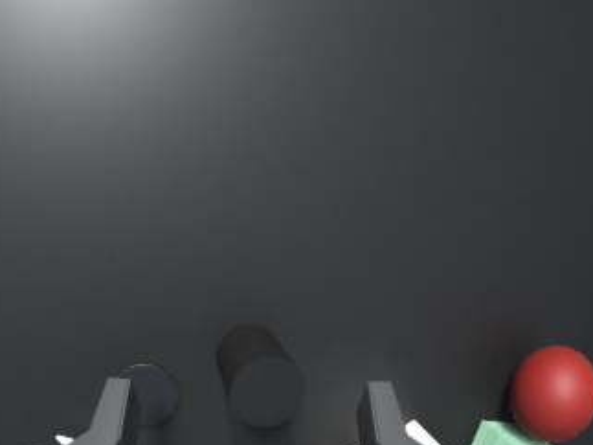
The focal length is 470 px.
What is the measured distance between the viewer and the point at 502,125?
0.18m

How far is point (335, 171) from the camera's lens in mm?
162

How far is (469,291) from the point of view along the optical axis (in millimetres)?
184

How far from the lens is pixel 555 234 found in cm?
19.6

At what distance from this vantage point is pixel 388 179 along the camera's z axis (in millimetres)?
168

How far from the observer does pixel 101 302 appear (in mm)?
143

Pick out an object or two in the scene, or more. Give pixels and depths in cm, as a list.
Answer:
- ball (555, 394): 16.4 cm

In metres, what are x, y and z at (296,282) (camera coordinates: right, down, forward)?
(0.000, 0.021, 0.162)

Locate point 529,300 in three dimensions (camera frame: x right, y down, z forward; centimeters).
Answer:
(10.6, 3.1, 19.6)

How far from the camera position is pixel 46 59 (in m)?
0.13

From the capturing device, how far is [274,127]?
0.508ft
